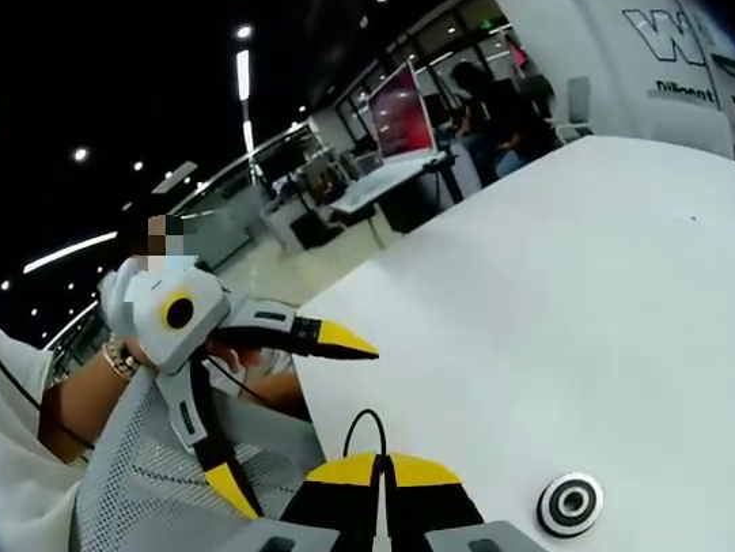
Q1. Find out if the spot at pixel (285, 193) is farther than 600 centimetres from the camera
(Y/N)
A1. N

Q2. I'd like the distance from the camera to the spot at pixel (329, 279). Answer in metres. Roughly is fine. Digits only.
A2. 2.51

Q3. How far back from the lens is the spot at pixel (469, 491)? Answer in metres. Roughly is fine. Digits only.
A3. 0.15

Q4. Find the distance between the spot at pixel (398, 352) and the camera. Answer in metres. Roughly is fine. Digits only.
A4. 0.31

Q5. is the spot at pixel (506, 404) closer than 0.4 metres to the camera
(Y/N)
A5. Y

